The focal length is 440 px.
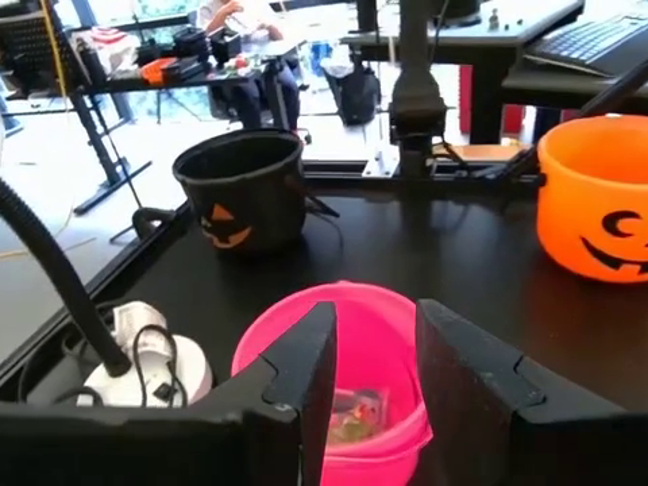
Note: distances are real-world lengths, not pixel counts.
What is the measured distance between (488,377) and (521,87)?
0.970 m

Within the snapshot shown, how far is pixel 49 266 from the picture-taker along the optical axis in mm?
363

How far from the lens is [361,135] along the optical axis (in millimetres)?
3084

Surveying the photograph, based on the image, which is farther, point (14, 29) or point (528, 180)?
point (14, 29)

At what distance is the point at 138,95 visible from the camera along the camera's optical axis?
143.54 inches

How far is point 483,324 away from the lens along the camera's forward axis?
0.453m

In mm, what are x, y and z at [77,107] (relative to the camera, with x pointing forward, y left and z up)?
(2583, 1466, 807)

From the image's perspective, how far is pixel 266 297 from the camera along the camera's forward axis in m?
0.538

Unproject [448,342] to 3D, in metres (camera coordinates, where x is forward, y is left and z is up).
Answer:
(0.082, -0.023, -0.019)

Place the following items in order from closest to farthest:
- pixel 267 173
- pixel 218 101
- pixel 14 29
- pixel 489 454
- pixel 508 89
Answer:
pixel 489 454
pixel 267 173
pixel 508 89
pixel 14 29
pixel 218 101

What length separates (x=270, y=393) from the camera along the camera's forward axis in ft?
0.204

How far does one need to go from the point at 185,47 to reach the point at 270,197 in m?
1.927

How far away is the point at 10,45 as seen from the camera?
2.105 metres

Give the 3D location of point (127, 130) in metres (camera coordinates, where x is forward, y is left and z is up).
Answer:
(3.813, 1.720, 0.987)

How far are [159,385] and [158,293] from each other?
0.661 feet

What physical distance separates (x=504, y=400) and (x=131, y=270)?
63.3 centimetres

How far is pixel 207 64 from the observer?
2096 mm

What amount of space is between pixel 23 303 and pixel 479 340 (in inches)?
96.29

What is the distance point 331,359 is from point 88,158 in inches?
154.77

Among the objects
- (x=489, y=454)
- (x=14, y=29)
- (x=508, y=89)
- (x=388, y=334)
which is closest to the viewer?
(x=489, y=454)

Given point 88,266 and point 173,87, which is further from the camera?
point 88,266

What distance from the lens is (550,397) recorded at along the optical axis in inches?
2.40

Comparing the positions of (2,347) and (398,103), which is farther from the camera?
(2,347)
